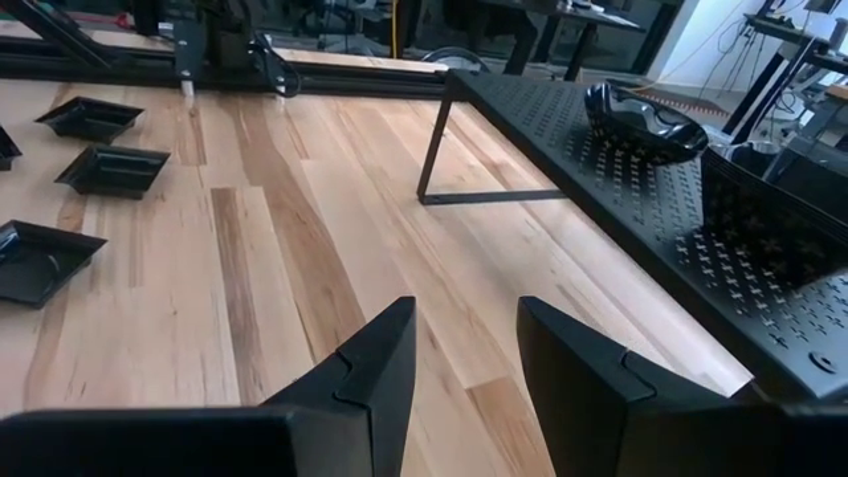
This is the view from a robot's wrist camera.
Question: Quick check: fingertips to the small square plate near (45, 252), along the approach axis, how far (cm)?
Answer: 16.1 cm

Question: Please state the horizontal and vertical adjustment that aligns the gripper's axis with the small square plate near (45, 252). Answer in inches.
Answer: Left: 10.5 in, then down: 1.9 in

